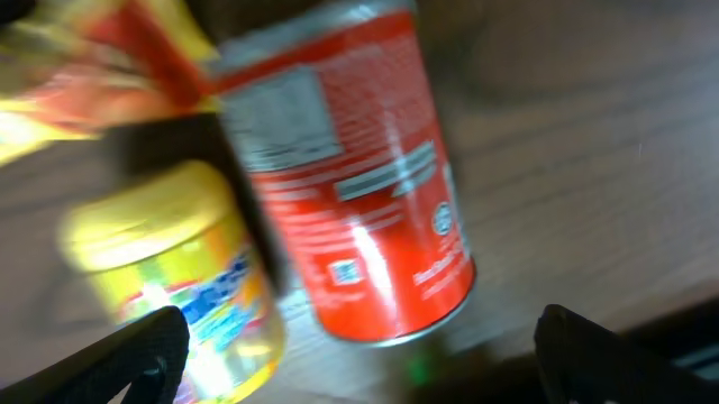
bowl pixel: Bowl not visible
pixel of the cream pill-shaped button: Not in the image
